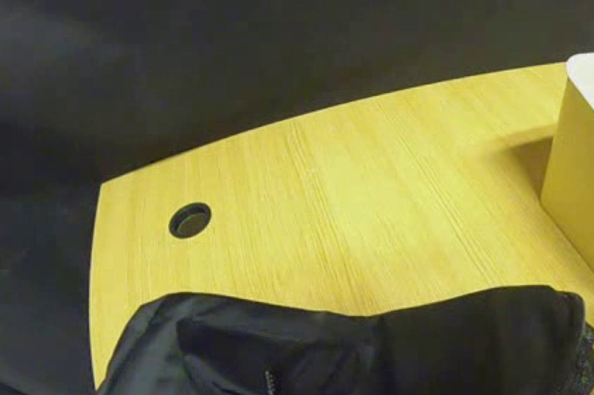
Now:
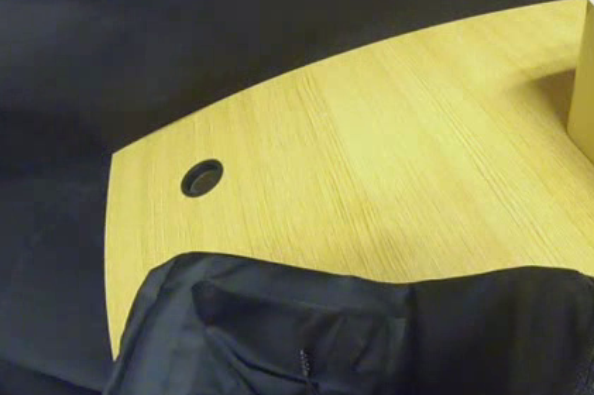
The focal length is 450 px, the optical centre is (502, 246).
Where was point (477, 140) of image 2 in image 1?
[454, 203]
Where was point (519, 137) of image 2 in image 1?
[494, 202]
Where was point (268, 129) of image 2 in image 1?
[256, 176]
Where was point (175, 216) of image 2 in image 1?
[162, 255]
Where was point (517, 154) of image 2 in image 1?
[491, 218]
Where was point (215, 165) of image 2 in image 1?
[203, 209]
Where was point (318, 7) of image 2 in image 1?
[313, 61]
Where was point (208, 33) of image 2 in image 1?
[207, 76]
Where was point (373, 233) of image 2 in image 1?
[351, 287]
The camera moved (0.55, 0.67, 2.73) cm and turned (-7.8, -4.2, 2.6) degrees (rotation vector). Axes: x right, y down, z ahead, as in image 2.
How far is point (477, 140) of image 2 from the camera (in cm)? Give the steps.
In image 1: (454, 203)
Lens distortion: too large to triangulate
Depth by eye ≈ 47.8 cm
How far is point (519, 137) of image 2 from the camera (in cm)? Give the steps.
In image 1: (494, 202)
Lens distortion: too large to triangulate
Depth by eye ≈ 48.4 cm
